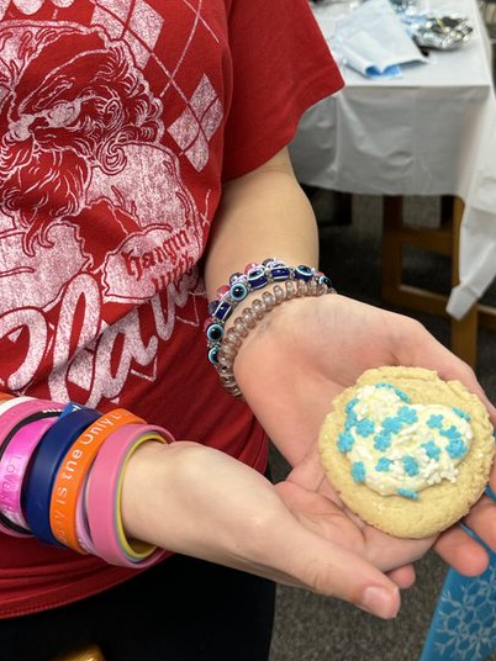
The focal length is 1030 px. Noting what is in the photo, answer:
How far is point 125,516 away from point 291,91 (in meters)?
0.42

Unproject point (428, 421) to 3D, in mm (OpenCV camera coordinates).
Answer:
(145, 70, 847)

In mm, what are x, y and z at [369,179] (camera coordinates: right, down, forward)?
(300, -373, 2510)

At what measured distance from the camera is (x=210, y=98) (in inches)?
31.1

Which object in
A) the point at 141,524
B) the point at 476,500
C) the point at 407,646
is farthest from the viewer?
the point at 407,646

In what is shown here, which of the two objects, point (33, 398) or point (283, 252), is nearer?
point (33, 398)

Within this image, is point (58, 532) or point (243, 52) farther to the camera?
point (243, 52)

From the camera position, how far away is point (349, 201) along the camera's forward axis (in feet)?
11.5

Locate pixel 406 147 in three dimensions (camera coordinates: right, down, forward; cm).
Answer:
(38, -44, 244)

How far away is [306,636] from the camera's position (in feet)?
6.70

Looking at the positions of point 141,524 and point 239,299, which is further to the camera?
point 239,299

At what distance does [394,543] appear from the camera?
0.71 meters

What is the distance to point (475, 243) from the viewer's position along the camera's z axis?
2.43m

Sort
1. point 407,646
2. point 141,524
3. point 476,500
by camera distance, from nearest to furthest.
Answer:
1. point 141,524
2. point 476,500
3. point 407,646

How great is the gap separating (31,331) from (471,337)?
2038 mm

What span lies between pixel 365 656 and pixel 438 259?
160 cm

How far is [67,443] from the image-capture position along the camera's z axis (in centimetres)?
65

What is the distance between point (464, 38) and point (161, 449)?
2.19 m

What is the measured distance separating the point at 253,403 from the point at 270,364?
0.12 ft

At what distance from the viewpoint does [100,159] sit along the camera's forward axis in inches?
29.4

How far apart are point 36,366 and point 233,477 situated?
0.64 feet

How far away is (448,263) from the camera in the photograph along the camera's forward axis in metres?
3.28

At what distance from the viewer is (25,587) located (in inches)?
30.5
